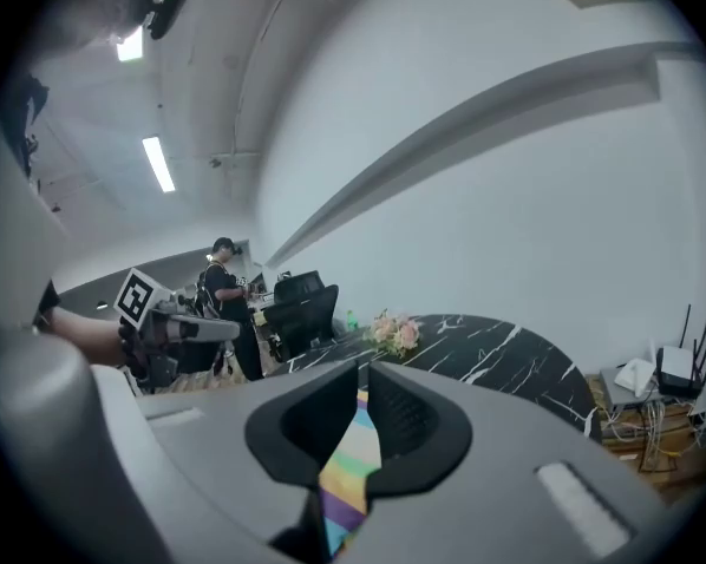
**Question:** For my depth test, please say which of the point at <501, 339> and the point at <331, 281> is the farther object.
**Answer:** the point at <331, 281>

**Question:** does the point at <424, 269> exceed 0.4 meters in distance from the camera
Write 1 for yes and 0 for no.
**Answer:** 1

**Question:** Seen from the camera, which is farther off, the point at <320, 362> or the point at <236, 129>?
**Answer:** the point at <236, 129>

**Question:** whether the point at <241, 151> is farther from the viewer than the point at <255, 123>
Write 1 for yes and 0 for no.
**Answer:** 1

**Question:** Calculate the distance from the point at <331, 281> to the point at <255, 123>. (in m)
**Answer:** approximately 2.34 meters

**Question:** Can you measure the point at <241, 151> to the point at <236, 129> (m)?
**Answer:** approximately 0.48 meters

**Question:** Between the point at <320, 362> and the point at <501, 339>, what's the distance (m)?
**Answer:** approximately 0.53 meters

